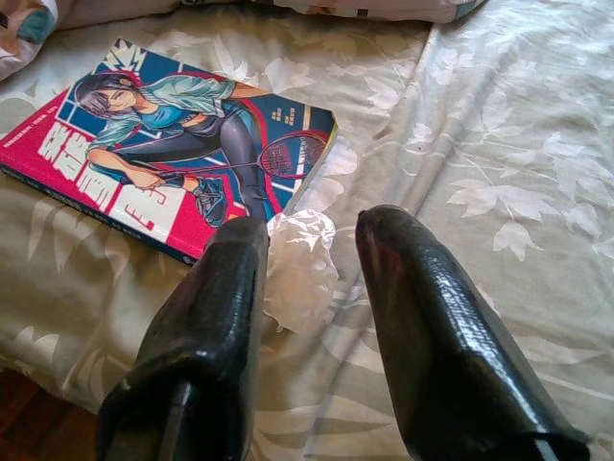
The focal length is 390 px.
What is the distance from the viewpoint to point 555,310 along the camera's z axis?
23.6 cm

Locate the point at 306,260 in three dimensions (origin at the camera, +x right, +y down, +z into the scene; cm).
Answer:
(0.0, 1.8, 21.7)

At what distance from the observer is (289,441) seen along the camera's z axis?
20.4cm

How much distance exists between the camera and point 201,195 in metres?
0.26

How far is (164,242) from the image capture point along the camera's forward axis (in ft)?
0.77

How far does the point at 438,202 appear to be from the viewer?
27.7 centimetres

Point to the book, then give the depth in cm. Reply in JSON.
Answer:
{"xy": [163, 144], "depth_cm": 27.9}

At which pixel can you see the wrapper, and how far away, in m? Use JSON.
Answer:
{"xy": [298, 269], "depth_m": 0.217}

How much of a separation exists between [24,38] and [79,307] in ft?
0.76

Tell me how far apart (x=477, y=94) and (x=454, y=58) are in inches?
2.15

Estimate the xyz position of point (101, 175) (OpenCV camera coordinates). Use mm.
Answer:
(-138, -36, 262)

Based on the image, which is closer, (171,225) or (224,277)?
(224,277)

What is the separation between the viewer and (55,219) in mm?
251

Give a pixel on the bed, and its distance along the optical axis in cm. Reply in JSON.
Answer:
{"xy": [499, 144], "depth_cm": 31.3}

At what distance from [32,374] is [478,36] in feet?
1.56

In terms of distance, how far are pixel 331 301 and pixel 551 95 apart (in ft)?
0.97

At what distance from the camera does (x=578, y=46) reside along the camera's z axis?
15.70 inches

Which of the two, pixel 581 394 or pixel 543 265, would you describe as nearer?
pixel 581 394

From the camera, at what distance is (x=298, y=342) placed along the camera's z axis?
0.21 m
